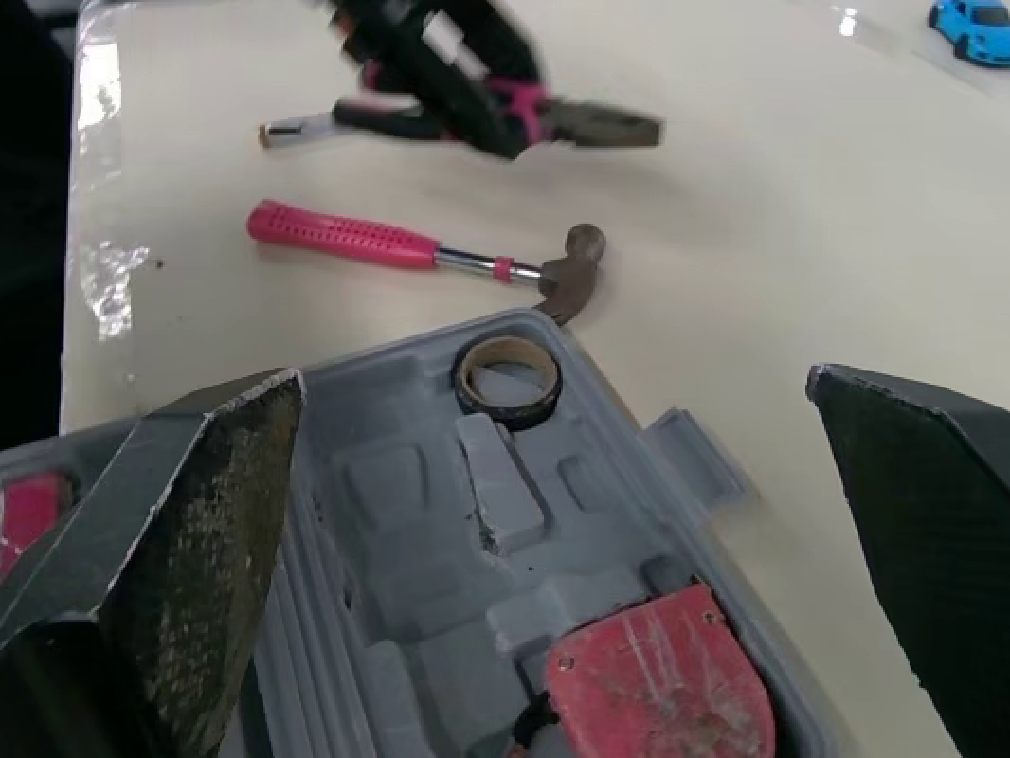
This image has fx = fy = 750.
Planning a pinch grasp: is the tape roll narrower than the 0.8 in finger gap?
No
